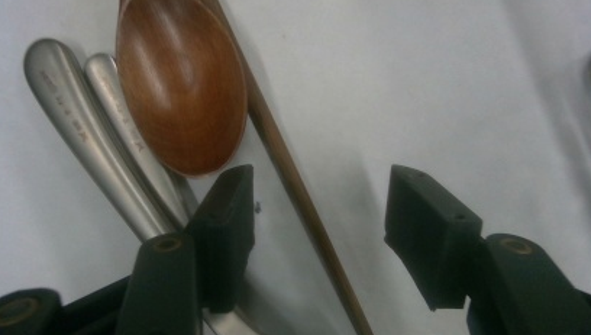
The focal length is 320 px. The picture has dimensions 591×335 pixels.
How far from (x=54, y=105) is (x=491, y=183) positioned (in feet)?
0.543

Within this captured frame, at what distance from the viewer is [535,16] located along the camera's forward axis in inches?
4.84

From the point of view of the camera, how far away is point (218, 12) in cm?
11.4

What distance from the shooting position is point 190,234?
6.8cm

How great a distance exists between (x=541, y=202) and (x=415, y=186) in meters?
0.082

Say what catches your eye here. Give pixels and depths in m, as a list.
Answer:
- spoon bowl (181, 87): 0.091 m
- chopstick (297, 189): 0.120 m

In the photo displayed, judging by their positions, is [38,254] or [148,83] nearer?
[148,83]

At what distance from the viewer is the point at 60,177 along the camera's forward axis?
115mm

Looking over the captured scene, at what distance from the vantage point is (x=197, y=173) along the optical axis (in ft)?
0.329

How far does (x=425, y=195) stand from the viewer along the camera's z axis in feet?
0.255

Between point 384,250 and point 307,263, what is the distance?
0.100 ft

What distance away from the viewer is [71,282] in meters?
0.117

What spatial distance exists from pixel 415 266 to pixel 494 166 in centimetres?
7.0

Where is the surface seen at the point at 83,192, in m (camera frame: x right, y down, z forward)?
(-0.079, 0.009, 0.116)

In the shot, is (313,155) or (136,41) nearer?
(136,41)

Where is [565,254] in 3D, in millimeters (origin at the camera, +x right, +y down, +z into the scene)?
(110, 35, 128)

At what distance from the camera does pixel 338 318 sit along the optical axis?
12.4 centimetres
